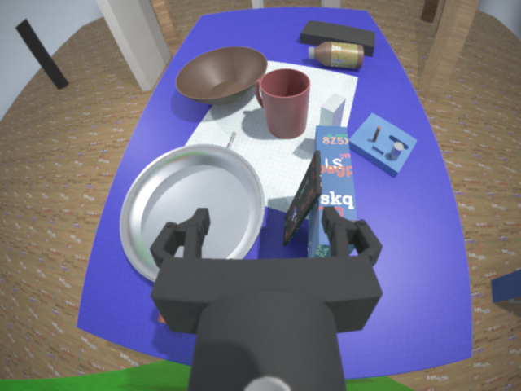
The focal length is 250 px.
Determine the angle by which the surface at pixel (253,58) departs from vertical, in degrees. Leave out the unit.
34

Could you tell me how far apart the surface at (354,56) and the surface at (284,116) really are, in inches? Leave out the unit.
11.7

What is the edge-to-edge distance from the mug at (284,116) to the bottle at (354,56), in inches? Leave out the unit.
7.1

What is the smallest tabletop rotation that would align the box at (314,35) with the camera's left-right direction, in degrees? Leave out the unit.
21

